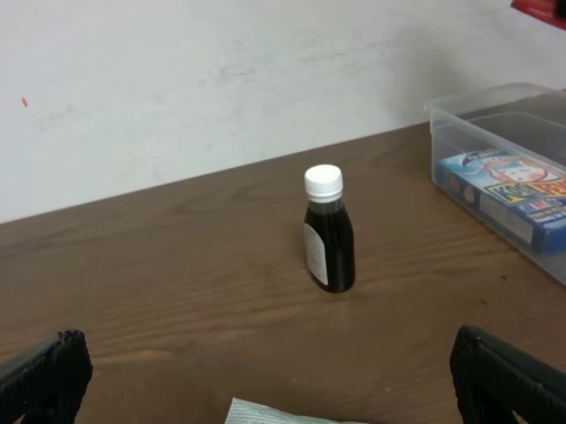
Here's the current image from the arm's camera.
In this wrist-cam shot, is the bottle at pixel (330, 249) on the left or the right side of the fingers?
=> Right, that's it.
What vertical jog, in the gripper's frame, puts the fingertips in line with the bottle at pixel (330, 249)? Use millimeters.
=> For the arm to point straight at the bottle at pixel (330, 249), its up/down shift in the end effector's frame is 96 millimeters down.
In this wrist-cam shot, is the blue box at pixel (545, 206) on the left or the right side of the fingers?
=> Right, that's it.
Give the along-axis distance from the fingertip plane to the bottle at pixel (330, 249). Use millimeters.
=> 202 millimeters along the approach axis.
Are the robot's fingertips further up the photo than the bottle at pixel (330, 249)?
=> Nope.
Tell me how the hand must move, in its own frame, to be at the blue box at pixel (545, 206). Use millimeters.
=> Move 237 millimeters to the right, 62 millimeters down and 216 millimeters forward.
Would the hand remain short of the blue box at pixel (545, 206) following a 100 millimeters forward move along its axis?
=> yep
